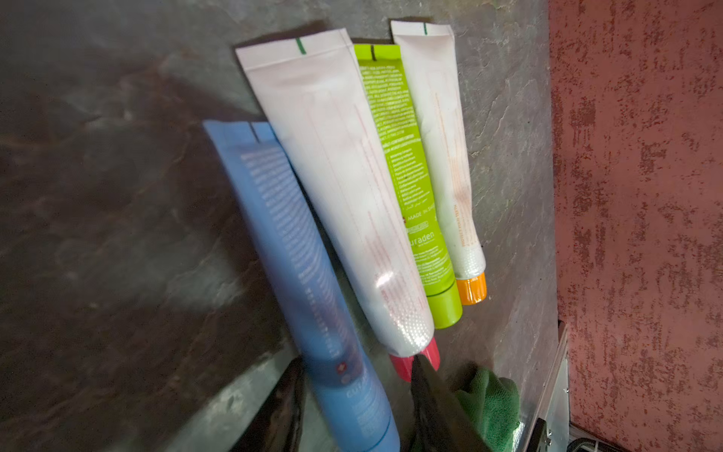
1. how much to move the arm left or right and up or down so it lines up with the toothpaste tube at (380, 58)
right: 11 mm; up: 100 mm
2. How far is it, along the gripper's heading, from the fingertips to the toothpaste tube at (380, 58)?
92 mm
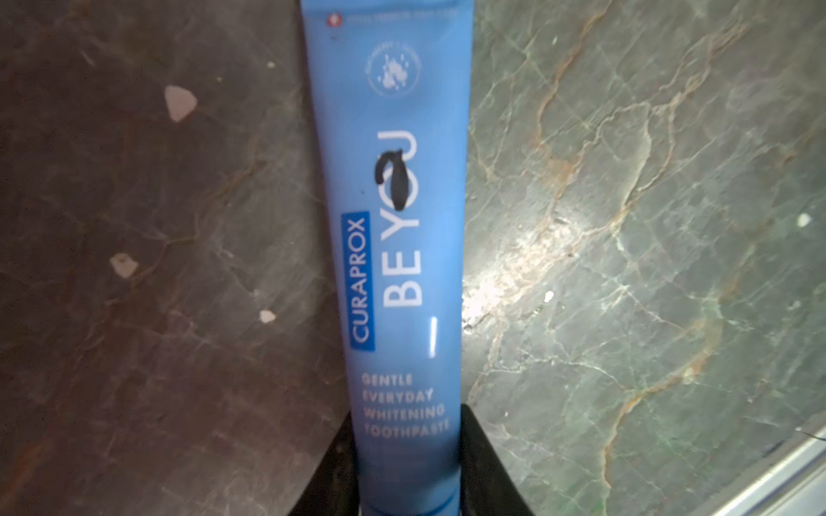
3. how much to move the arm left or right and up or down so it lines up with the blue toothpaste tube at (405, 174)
left: 1 mm; up: 73 mm
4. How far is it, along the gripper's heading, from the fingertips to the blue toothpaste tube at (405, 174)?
7 mm
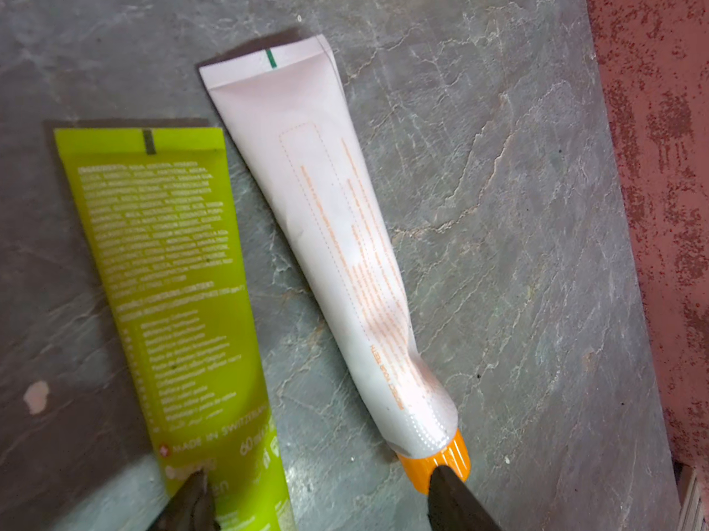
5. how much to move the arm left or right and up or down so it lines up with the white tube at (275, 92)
left: 16 mm; up: 83 mm
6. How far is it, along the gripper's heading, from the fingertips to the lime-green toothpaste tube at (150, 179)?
43 mm
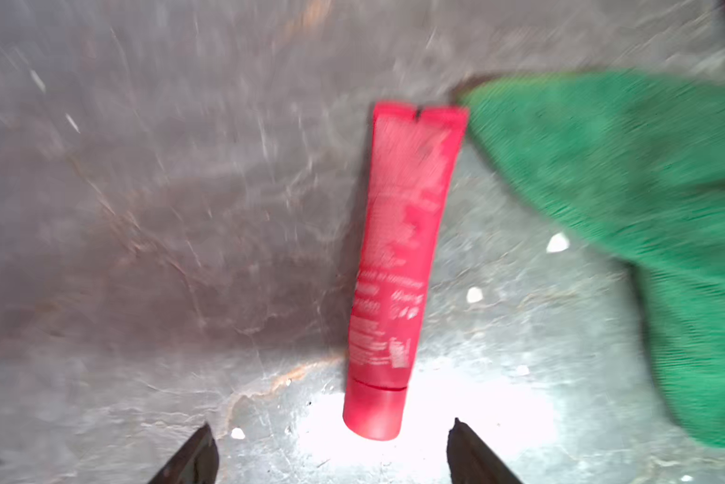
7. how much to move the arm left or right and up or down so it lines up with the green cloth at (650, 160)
right: 158 mm; up: 59 mm
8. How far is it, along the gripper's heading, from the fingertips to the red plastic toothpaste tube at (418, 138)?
97 mm
